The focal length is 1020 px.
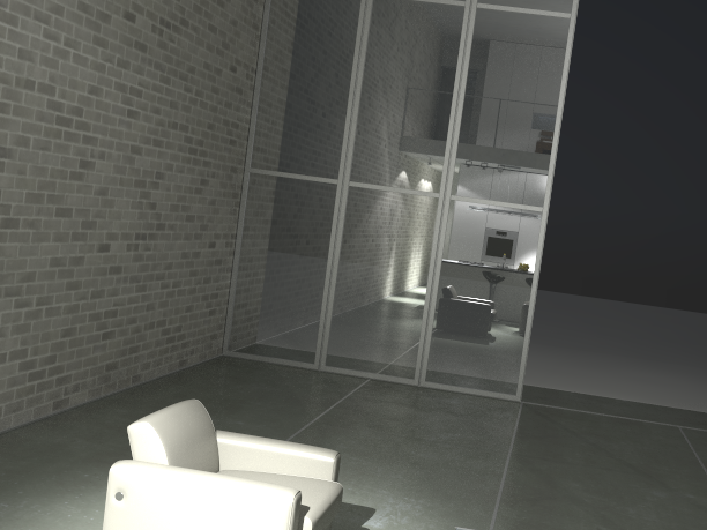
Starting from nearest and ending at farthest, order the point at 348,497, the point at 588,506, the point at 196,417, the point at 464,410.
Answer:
1. the point at 196,417
2. the point at 348,497
3. the point at 588,506
4. the point at 464,410

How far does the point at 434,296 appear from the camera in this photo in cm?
1066

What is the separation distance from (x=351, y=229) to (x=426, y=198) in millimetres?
861

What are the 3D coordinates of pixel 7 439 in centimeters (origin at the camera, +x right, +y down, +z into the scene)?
(-221, 112, 676)

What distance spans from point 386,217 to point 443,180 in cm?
71

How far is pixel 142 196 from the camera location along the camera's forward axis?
8.59 meters

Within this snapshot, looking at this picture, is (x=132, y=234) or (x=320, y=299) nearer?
(x=132, y=234)

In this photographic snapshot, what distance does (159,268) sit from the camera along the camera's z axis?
9.16 metres

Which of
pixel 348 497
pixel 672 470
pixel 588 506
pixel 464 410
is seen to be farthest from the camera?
pixel 464 410

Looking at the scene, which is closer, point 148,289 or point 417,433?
point 417,433

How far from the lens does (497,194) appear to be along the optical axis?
1052 cm

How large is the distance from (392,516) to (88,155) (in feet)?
11.4

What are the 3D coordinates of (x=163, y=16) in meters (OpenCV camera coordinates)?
(-1.52, -2.00, 8.51)

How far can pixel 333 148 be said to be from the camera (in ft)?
35.6

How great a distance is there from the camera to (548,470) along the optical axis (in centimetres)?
762

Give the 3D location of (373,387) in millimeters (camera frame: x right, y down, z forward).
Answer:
(206, 1239, 10346)

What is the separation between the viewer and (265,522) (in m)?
4.35

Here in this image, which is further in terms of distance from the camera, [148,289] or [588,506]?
[148,289]

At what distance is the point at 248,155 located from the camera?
36.2 ft

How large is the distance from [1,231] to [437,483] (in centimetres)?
323

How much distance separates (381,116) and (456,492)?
5082 mm

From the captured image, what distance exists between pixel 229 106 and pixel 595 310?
17472 millimetres

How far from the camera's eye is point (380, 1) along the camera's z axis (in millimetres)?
10711
